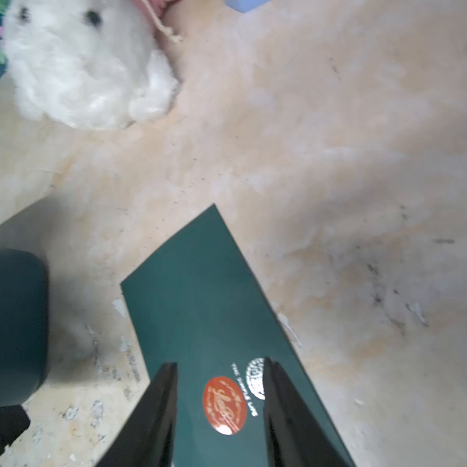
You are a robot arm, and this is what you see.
1. If pixel rows were numbered from the bottom of the photo upward, which of the green envelope at (x=206, y=325) or the white plush at (x=89, y=69) would sit on a higher-numbered row?
the white plush
2. Laying a cloth over one half of the frame, right or left, which half leaves the white plush at (x=89, y=69) uncovered?
right
3. To wedge a folded napkin into the gap between the white plush at (x=89, y=69) and the green envelope at (x=206, y=325), which side of the green envelope at (x=206, y=325) should it go against, from the camera's view: left or right?
left
4. Printing this photo line by line beginning at the top, would the white plush at (x=89, y=69) start printing earlier than the green envelope at (x=206, y=325)?
yes
